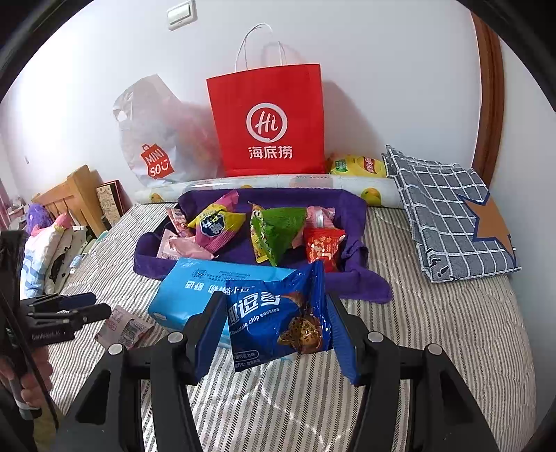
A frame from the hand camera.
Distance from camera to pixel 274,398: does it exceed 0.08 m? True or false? True
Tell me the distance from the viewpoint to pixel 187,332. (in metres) Close to 0.076 m.
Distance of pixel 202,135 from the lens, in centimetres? 45.6 cm from the camera.
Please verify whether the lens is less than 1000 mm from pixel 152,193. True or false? True
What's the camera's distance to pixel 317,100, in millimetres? Roughly 320 mm from the viewpoint.
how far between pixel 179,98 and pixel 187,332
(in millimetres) Roughly 622 mm.
